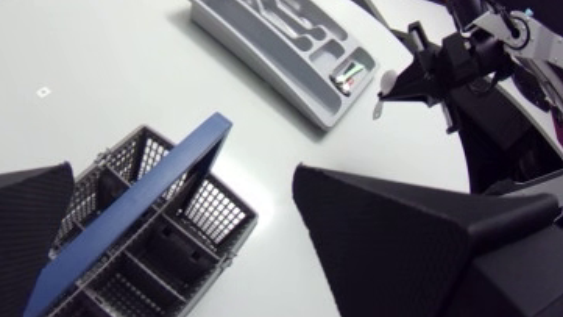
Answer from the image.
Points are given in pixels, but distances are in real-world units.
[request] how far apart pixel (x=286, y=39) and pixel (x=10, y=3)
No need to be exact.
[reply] 53 centimetres
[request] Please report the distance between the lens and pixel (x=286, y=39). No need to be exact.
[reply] 62 centimetres
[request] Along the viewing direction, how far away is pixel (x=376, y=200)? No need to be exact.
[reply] 8 centimetres
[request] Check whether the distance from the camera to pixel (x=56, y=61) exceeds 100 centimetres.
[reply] nope
